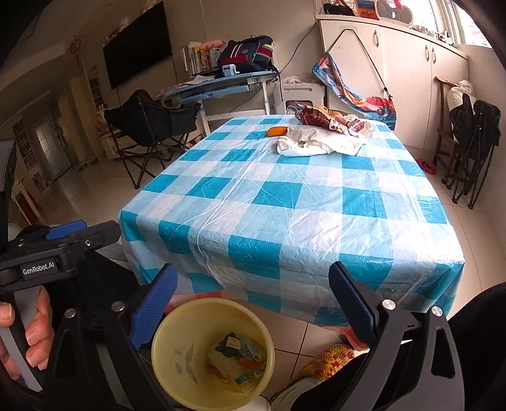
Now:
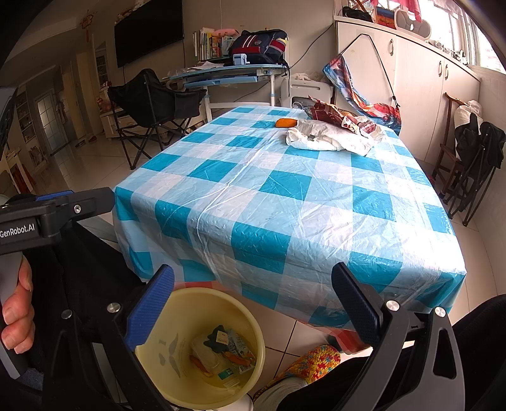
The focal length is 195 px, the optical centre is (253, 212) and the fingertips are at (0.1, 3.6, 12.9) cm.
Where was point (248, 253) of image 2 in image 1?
[245, 262]
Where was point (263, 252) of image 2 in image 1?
[258, 261]
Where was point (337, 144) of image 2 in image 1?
[327, 147]
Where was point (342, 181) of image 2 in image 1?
[332, 184]
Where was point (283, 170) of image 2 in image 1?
[274, 180]
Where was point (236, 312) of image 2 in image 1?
[245, 318]
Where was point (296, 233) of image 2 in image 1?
[286, 240]
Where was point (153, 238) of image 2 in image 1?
[160, 255]
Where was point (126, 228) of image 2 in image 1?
[134, 248]
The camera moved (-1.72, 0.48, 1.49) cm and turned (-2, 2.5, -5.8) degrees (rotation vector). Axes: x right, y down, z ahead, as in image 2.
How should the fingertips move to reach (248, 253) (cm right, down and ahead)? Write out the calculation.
Same point in image 1: (245, 262)
Lens distortion: small
With the camera's turn undone = (245, 262) rotated by (2, -2.5, 5.8) degrees = (232, 253)
Parallax in x = 232 - 248 = -16 px
Pixels from centre = 232 - 253 = -21 px
Depth = (focal length · move right - pixels from centre · move ahead) / parallax = (195 · (-1.72) - (-21) · 1.49) / (-16) = (-335.4 - (-31.29)) / (-16) = -304.11 / (-16) = 19.0 cm
Right of the camera = (x - centre x) · depth / focal length = (248 - 253) · 19.0 / 195 = -0.5 cm
Down from the camera = (y - centre y) · depth / focal length = (253 - 212) · 19.0 / 195 = 4.0 cm
Offset = (right, down, depth) - fingertips = (-0.5, 4.0, 19.0) - (0.1, 3.6, 12.9) = (-0.6, 0.4, 6.1) cm
Between the fingers? no
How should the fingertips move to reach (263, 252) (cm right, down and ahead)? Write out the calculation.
Same point in image 1: (258, 261)
Lens distortion: small
With the camera's turn undone = (258, 261) rotated by (2, -2.5, 5.8) degrees = (245, 254)
Parallax in x = 245 - 263 = -18 px
Pixels from centre = 245 - 253 = -8 px
Depth = (focal length · move right - pixels from centre · move ahead) / parallax = (195 · (-1.72) - (-8) · 1.49) / (-18) = (-335.4 - (-11.92)) / (-18) = -323.48 / (-18) = 18.0 cm
Right of the camera = (x - centre x) · depth / focal length = (263 - 253) · 18.0 / 195 = 0.9 cm
Down from the camera = (y - centre y) · depth / focal length = (252 - 212) · 18.0 / 195 = 3.7 cm
Offset = (right, down, depth) - fingertips = (0.9, 3.7, 18.0) - (0.1, 3.6, 12.9) = (0.8, 0.1, 5.1) cm
Between the fingers? no
